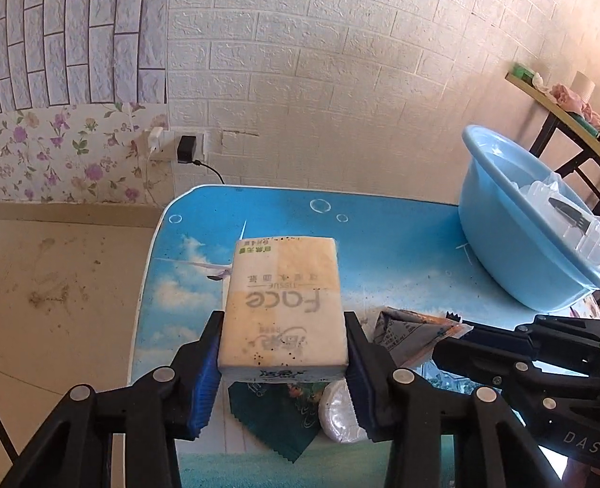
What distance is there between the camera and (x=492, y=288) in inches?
9.19

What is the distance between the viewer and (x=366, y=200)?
0.28 metres

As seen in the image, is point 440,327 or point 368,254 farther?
point 368,254

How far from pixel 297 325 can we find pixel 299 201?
6.80 inches

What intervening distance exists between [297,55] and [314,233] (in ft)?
1.69

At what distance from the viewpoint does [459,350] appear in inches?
4.84

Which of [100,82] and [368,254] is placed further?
[100,82]

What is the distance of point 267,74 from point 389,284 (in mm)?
567

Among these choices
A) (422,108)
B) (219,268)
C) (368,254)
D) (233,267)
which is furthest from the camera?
(422,108)

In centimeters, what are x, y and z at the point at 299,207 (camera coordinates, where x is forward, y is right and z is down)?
(25.4, 0.0, -3.2)

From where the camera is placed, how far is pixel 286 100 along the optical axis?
2.080ft

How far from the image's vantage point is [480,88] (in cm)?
61.5

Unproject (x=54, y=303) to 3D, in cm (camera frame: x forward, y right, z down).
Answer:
(62.6, -72.5, 17.9)

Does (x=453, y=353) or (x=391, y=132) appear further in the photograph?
(x=391, y=132)

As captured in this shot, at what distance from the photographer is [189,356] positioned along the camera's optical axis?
0.09 meters

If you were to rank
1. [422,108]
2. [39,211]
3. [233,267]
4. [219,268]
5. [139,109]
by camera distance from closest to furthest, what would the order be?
[233,267] → [219,268] → [139,109] → [422,108] → [39,211]

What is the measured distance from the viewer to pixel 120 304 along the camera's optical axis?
2.283 ft

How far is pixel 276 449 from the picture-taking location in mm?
118

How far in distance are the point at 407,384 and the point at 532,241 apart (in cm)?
19.0

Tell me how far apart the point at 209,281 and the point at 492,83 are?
2.862 feet

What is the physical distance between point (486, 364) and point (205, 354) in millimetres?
124

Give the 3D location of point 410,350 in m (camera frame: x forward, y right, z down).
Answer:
(0.147, 0.062, 0.059)

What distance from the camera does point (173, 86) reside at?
22.25 inches
